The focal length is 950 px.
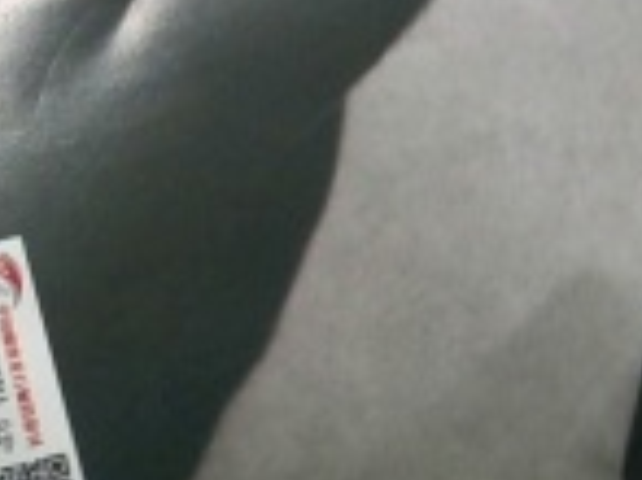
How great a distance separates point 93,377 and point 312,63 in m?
0.04

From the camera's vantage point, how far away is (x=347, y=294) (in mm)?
105

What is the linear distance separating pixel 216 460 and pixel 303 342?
16 millimetres

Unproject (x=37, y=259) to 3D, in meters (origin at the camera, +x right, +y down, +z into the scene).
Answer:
(-0.030, 0.002, 0.097)

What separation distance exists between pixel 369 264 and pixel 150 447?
1.24 inches

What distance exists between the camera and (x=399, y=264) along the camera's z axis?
10.7 cm

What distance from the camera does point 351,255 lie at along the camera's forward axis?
0.349 ft

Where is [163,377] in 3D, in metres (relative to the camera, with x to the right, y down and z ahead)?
(-0.016, 0.014, 0.096)

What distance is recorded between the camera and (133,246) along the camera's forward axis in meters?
0.10

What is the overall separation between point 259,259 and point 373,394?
0.062 ft

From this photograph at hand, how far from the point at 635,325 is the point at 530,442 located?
0.75 inches

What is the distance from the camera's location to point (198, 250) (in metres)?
0.10

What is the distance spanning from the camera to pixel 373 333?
104mm

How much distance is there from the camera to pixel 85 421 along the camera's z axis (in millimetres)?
93

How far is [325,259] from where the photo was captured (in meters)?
0.10

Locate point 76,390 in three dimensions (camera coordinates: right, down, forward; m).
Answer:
(-0.025, 0.015, 0.094)

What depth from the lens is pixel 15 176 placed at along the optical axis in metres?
0.10

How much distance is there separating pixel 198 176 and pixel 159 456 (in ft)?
0.10
